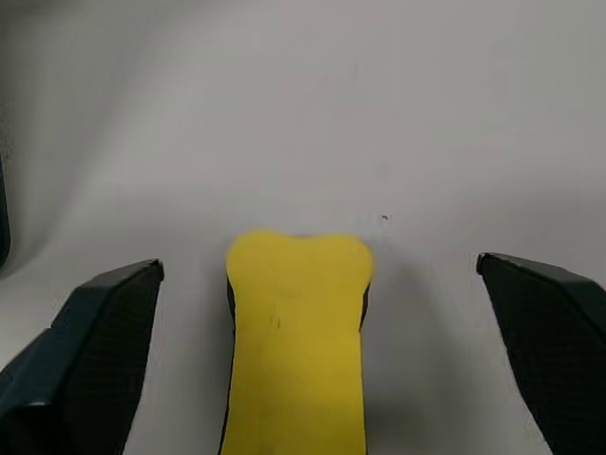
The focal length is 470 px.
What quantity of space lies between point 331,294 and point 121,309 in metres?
0.053

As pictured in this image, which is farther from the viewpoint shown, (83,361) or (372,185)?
(372,185)

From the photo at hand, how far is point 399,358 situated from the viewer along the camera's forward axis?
0.401ft

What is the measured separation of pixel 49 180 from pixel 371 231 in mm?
93

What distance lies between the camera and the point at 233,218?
13.4cm

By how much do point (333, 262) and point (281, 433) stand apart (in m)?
0.042

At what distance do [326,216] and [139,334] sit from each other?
69mm

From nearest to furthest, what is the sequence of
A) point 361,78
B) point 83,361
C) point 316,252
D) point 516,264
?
point 83,361, point 516,264, point 316,252, point 361,78

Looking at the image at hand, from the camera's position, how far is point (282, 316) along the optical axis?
0.357 feet

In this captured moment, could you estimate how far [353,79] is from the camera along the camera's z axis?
15.7cm

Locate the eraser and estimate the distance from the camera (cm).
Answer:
(297, 364), 10.4 cm

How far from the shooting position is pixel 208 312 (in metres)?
0.122

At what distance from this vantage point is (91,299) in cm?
7.1

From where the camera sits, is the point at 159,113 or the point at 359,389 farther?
the point at 159,113

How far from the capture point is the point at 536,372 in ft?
0.276

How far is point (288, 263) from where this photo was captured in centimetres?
11.6

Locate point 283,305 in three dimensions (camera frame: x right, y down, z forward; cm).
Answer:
(-0.5, 1.8, 11.0)

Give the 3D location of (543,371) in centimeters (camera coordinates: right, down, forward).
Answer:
(4.1, 2.5, 8.2)
